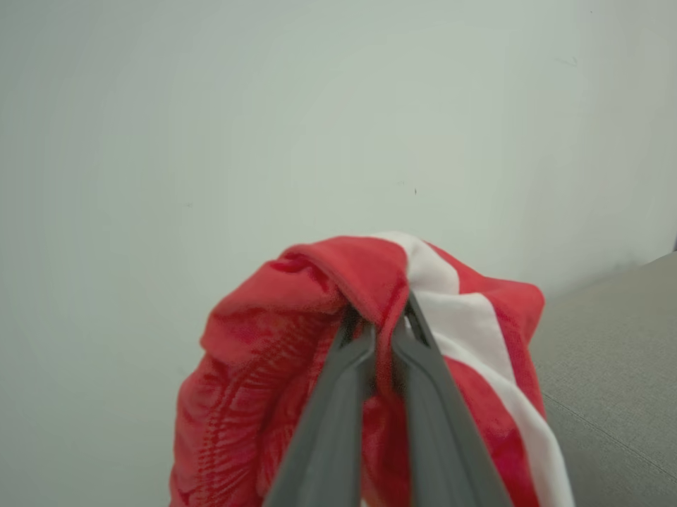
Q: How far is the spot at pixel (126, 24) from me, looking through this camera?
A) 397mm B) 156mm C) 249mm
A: A) 397mm
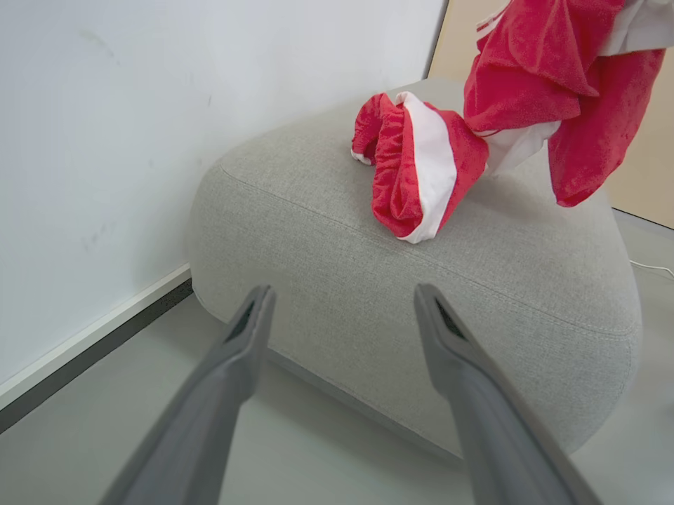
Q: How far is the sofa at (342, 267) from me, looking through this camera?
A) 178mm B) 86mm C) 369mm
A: C) 369mm
